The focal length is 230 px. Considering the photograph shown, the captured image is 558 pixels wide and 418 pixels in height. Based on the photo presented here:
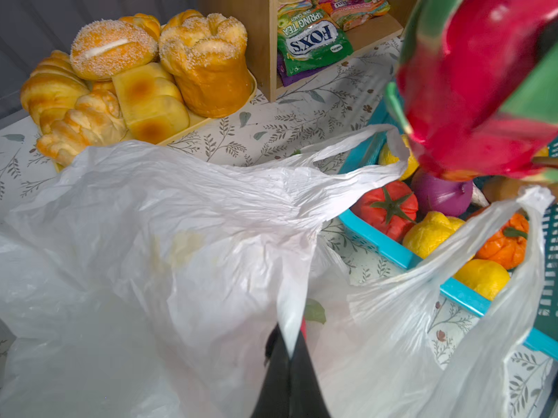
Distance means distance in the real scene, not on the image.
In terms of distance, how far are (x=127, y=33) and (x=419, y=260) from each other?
43.8 centimetres

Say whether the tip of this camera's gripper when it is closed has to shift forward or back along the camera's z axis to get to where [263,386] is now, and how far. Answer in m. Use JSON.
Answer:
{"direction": "back", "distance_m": 0.027}

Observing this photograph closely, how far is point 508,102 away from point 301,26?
1.186 ft

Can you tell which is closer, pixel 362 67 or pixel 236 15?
pixel 236 15

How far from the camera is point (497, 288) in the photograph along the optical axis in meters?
0.239

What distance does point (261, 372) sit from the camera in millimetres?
138

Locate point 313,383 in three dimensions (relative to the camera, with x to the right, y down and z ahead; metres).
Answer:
(0.010, 0.047, 0.066)

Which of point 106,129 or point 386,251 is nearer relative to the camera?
point 386,251

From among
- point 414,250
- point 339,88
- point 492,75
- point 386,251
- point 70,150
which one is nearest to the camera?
point 492,75

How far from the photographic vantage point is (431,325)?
10.78 inches

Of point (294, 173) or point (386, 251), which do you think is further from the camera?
point (386, 251)

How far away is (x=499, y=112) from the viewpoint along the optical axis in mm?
100

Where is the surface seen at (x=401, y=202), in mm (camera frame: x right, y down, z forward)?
(140, -7, 261)

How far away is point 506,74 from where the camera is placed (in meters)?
0.094

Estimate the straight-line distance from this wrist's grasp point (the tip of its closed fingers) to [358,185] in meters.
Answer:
0.113

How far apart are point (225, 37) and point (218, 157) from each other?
14.8 cm

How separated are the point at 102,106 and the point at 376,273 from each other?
16.48 inches

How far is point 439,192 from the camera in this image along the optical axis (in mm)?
278

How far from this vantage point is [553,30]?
0.082 metres

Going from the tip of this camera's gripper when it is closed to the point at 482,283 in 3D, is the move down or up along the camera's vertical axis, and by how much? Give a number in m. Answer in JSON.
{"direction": "down", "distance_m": 0.024}

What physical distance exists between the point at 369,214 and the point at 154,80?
1.088 ft

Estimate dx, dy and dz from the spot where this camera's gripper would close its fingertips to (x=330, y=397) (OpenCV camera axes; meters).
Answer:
(0.034, 0.075, 0.072)

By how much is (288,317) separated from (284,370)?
2.0cm

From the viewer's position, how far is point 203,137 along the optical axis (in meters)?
0.365

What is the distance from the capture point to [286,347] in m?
0.081

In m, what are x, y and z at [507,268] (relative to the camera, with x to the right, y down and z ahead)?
(0.269, 0.065, 0.263)

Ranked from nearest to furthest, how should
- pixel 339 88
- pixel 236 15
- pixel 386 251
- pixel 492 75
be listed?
pixel 492 75, pixel 386 251, pixel 236 15, pixel 339 88
